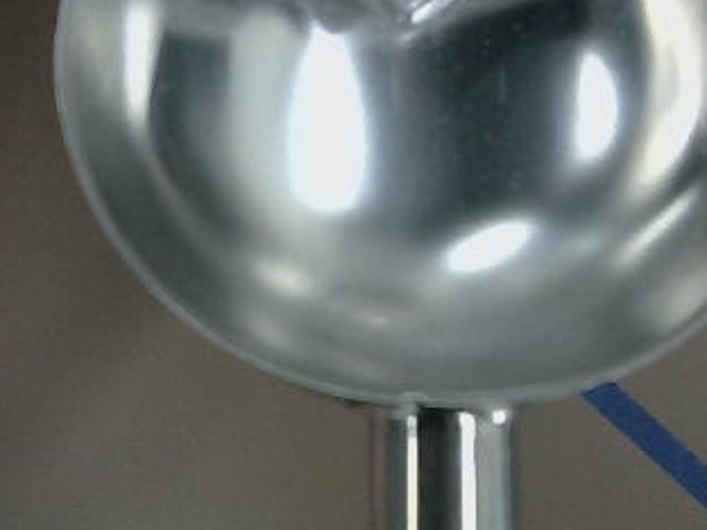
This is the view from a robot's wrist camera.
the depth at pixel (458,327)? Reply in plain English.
Relative to the camera, pixel (458,327) sits at a depth of 12.8 centimeters.
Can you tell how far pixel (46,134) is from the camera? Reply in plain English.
Seen from the camera, pixel (46,134) lies at a depth of 30.8 centimeters.
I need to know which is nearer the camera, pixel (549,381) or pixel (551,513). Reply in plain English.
In the depth comparison of pixel (549,381) and pixel (551,513), the closer one is pixel (549,381).
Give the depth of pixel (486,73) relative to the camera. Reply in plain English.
The range from the camera to pixel (486,73) is 13.9 centimeters.
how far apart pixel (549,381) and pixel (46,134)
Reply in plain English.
The distance from pixel (549,381) to pixel (46,134) is 21.9 centimeters.
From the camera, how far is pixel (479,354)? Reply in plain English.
Measured from the camera, pixel (479,354) is 12.8 centimeters away.
